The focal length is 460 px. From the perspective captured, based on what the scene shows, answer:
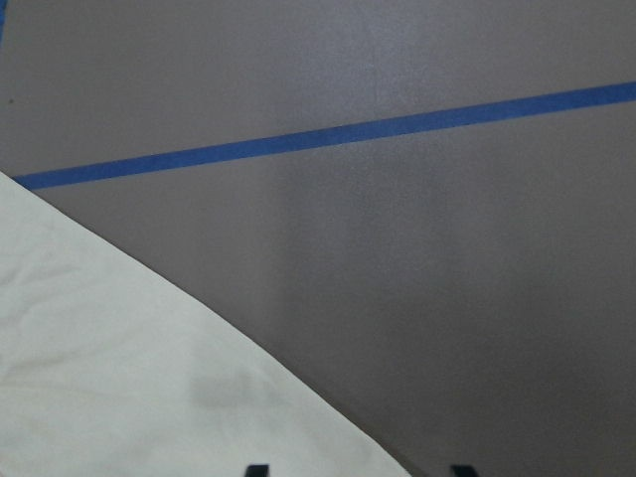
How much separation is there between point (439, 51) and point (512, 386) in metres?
0.168

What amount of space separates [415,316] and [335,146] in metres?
0.094

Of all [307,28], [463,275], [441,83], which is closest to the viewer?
[463,275]

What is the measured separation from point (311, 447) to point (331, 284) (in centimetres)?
7.1

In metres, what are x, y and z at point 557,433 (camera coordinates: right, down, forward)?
(0.096, 0.079, 0.184)

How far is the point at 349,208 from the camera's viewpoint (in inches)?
8.85

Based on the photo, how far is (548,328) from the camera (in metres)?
0.196

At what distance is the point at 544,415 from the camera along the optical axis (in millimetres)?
187

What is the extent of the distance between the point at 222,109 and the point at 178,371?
0.453 feet

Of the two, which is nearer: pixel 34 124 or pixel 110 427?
pixel 110 427

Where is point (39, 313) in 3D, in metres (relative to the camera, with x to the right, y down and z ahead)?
(-0.142, 0.039, 0.233)

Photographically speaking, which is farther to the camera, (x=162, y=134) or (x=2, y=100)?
(x=2, y=100)

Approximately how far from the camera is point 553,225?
0.208 meters

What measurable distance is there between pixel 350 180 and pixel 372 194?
13mm

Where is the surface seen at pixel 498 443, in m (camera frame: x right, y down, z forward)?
(0.073, 0.084, 0.187)

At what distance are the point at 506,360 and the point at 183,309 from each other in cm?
14.9

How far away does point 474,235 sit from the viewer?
0.212 metres

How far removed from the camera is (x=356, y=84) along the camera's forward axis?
243 mm

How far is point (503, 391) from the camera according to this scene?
0.629ft

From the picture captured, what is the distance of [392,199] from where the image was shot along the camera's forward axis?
0.731 feet

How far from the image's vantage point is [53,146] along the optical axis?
262 millimetres

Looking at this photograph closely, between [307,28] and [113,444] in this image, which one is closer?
[113,444]

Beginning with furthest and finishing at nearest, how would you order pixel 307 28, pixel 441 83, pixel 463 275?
pixel 307 28, pixel 441 83, pixel 463 275
